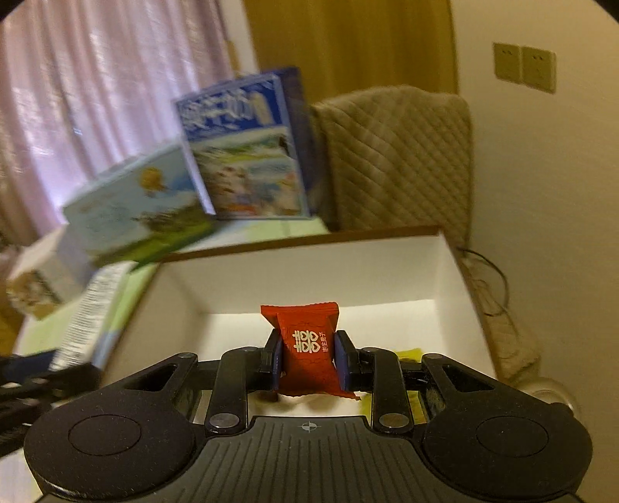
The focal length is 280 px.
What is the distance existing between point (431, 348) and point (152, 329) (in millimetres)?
329

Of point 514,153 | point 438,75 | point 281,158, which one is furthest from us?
point 438,75

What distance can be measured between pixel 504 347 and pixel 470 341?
1.712 feet

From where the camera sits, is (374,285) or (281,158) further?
(281,158)

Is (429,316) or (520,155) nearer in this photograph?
(429,316)

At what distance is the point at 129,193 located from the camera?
44.1 cm

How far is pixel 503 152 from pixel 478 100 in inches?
5.85

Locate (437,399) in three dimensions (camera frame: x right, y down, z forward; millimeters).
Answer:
(35, 35, 67)

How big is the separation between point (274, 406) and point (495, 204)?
72.0 centimetres

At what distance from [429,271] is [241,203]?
15.26 inches

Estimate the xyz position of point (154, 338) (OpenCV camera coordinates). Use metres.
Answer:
(-0.185, 0.084, 0.305)

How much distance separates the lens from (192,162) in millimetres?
518

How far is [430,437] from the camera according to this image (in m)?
0.049

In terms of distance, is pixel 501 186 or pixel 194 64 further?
pixel 194 64

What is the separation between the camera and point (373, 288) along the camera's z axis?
346 millimetres

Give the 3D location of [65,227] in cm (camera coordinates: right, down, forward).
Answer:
(-57.2, -9.5, 49.9)

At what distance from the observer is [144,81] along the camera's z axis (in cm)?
100.2

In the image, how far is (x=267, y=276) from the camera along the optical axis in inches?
13.54

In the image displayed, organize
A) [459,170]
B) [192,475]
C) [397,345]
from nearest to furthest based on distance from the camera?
[192,475], [397,345], [459,170]

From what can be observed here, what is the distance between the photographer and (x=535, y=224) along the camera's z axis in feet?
1.716

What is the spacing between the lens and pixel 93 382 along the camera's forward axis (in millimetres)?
135

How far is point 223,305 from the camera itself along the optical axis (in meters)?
0.390

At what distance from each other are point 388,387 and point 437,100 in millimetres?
716
